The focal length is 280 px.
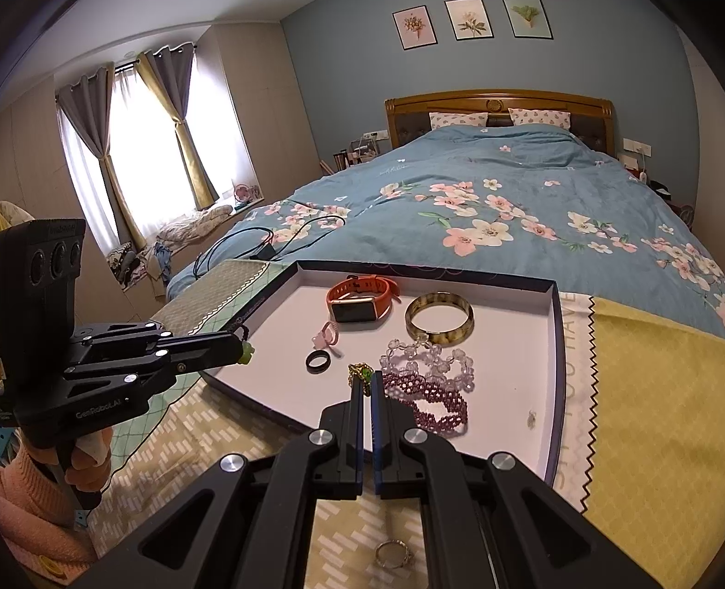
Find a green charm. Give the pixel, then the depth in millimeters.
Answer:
[246,354], 163 millimeters

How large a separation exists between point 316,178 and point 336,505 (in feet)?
10.002

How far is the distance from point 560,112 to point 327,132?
2.147 metres

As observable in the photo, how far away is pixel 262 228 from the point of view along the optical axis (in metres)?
0.924

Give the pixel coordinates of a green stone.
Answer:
(365,373)

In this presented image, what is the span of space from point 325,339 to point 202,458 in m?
0.157

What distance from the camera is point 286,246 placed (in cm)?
77.5

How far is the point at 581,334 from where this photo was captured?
0.634 ft

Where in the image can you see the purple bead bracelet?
(436,404)

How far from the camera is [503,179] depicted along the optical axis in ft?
2.576

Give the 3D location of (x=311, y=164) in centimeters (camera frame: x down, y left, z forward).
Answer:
(-137.8, 53.3, 273.0)

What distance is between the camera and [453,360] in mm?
208

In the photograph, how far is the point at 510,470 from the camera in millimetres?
57

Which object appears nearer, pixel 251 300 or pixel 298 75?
pixel 251 300

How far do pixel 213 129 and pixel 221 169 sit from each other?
1.378 ft

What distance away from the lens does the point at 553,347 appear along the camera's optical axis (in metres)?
0.180

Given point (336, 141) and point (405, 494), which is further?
point (336, 141)

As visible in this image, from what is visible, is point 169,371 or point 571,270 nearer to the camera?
point 169,371

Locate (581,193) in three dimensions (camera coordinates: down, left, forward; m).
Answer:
(-0.362, -0.744, 0.706)

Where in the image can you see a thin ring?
(393, 554)

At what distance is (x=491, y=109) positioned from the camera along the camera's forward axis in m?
1.563

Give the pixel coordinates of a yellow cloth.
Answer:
[648,409]
